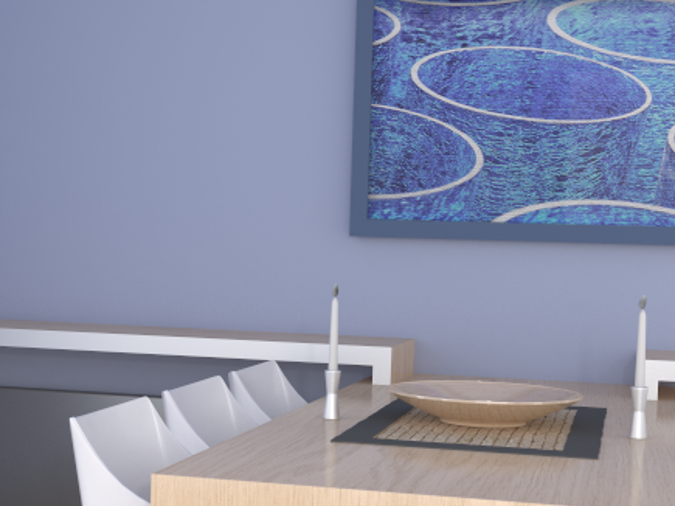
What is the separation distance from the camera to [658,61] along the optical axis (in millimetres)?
4609

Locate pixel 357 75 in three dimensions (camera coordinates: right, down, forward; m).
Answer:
(0.07, -0.62, 4.83)

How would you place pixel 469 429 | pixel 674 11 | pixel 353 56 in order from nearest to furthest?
1. pixel 469 429
2. pixel 674 11
3. pixel 353 56

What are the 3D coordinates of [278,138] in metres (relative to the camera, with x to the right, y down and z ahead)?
(-0.21, -0.41, 4.96)

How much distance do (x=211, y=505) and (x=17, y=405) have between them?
107 inches

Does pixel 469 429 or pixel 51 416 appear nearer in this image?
pixel 469 429

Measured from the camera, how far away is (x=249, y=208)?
499 centimetres

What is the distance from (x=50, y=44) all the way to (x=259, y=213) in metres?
1.04

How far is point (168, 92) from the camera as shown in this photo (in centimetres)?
505

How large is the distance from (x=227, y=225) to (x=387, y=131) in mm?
687

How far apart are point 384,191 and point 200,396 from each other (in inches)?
53.3

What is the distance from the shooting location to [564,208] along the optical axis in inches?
184

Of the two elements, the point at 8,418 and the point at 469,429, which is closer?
the point at 469,429

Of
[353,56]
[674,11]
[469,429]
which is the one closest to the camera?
[469,429]

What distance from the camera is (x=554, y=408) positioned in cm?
337

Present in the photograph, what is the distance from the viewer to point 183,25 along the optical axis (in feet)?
16.5

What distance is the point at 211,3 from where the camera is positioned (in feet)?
16.5

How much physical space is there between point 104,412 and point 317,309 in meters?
1.89

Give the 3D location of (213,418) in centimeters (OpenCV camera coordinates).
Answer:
(-34, 45, 374)

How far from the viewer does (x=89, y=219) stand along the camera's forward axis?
5122mm

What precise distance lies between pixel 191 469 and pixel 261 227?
237 cm

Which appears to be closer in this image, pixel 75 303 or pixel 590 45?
pixel 590 45

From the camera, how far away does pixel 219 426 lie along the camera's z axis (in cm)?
376
